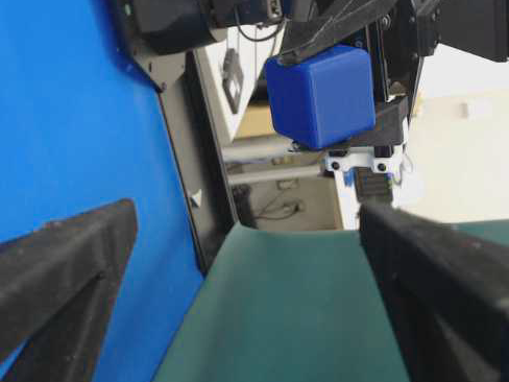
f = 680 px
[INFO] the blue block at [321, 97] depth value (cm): 30.9
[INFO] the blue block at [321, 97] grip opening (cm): 5.1
